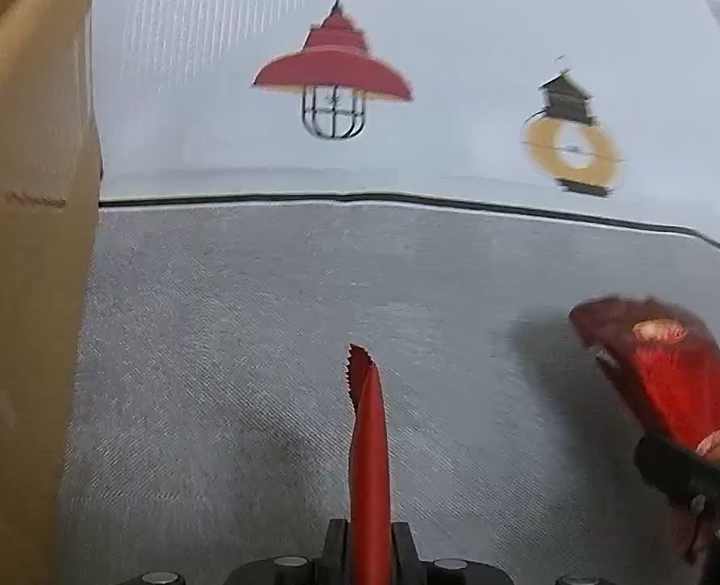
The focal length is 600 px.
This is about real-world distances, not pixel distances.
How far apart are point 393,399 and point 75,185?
14.1cm

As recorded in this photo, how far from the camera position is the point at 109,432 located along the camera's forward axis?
0.19 m

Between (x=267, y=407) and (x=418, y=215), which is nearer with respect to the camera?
(x=267, y=407)

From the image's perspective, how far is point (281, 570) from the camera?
0.10m

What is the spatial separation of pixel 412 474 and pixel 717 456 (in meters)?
0.11

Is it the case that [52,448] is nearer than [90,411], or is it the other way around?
[52,448]

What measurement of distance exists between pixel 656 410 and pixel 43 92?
219mm

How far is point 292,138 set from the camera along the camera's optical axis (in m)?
0.28

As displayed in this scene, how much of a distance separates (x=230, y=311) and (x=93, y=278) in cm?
6.0

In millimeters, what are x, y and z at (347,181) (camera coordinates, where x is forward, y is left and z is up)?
(284, 6, 53)

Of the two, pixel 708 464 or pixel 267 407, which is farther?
pixel 267 407

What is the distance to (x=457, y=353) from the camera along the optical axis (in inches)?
9.31

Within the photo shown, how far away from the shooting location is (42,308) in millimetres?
164

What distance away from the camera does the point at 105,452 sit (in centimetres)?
18.6

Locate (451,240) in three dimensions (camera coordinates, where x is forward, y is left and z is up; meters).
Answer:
(0.274, -0.042, 0.025)

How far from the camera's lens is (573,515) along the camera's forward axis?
20.1 cm

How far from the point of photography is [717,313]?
287 millimetres

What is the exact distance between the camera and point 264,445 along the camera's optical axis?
19.9 cm

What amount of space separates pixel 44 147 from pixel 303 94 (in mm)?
156

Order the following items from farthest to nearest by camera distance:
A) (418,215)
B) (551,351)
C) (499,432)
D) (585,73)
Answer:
1. (585,73)
2. (418,215)
3. (551,351)
4. (499,432)

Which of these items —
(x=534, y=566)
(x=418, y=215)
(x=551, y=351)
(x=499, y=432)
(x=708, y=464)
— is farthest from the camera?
(x=418, y=215)

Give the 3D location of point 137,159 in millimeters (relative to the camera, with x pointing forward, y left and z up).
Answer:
(265, 103, 65)

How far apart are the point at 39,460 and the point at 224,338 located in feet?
0.28
